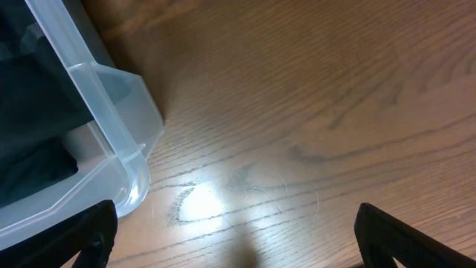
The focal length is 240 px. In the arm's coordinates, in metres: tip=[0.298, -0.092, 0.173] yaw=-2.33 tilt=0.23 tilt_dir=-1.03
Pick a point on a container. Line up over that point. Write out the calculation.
Container: pixel (103, 182)
Where the gripper would land: (226, 130)
Offset right in the picture ~ -0.146 m
Offset up in the picture ~ -0.063 m
Picture right, in the arm's axes = (cos(yaw), sin(yaw)) = (cos(-2.33), sin(-2.33)) = (-0.688, -0.725)
Picture up, in the arm's axes = (-sin(yaw), cos(yaw)) = (0.725, -0.688)
Move = offset right * picture right + offset up * picture up = -0.146 * (-0.688, -0.725) + (-0.063) * (0.725, -0.688) = (0.055, 0.149) m
Goal = tip + move = (0.298, -0.092) + (0.055, 0.149) = (0.353, 0.057) m
Length of the move = sqrt(0.055**2 + 0.149**2) = 0.159 m
Lined up before the move (within 0.02 m)? 0.159 >= 0.02, so no
